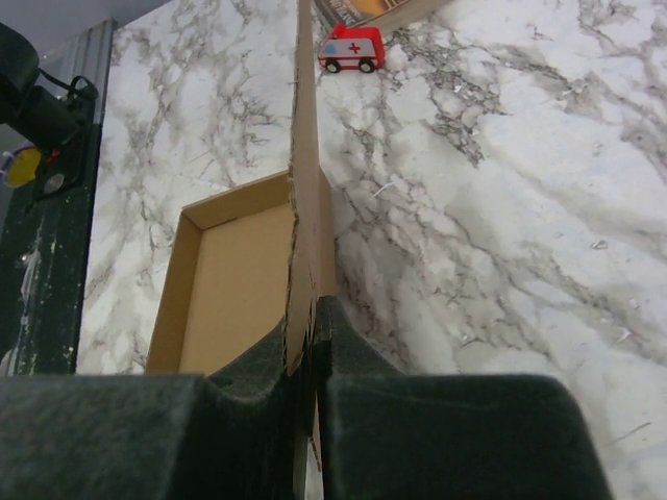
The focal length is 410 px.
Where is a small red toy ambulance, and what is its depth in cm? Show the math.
Location: (350, 47)
Opposite edges: (321, 48), (384, 48)
Span in the image = 384 - 321 = 63 px
Real span ≈ 6.4 cm
Depth = focal length × real span / span in the image = 410 × 6.4 / 63 = 41.7 cm
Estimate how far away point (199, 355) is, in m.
0.31
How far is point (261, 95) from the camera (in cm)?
45.3
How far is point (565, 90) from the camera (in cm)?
32.6
